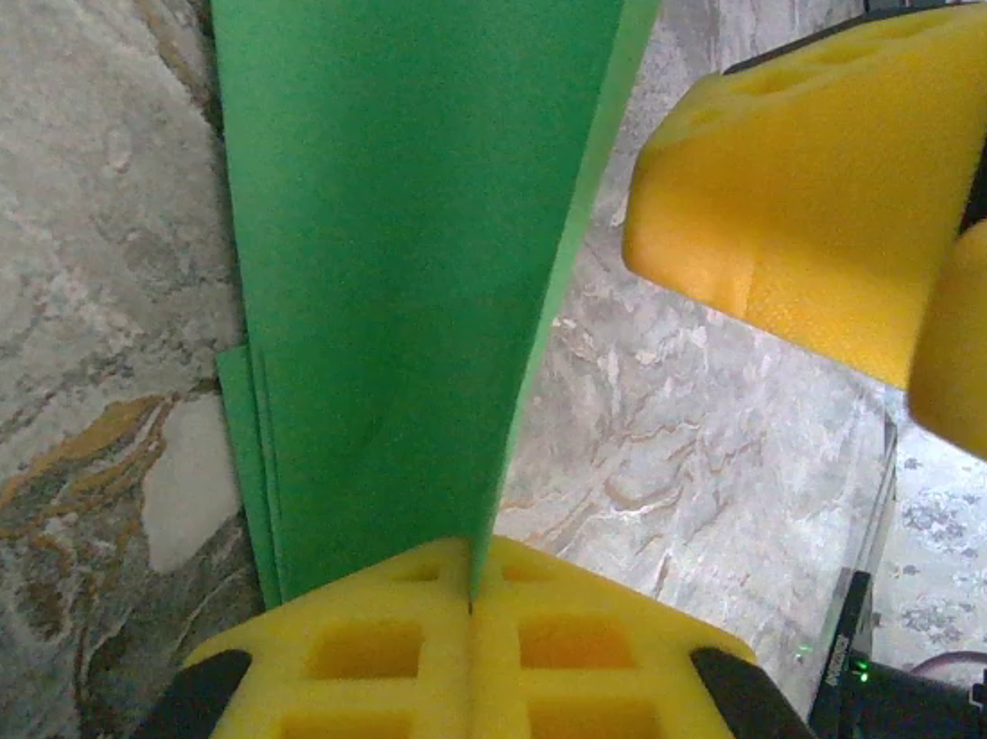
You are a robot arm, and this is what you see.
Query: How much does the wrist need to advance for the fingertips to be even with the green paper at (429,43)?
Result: roughly 2.2cm
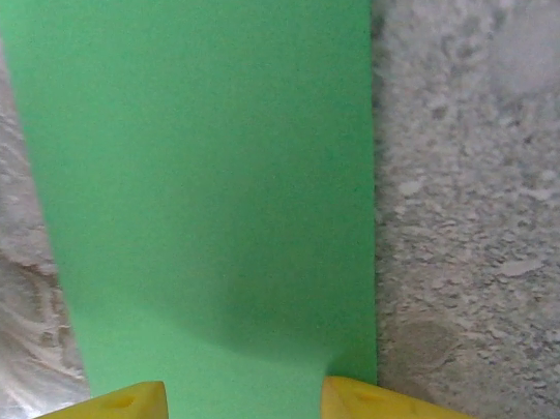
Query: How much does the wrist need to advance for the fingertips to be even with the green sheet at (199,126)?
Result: roughly 2.5cm
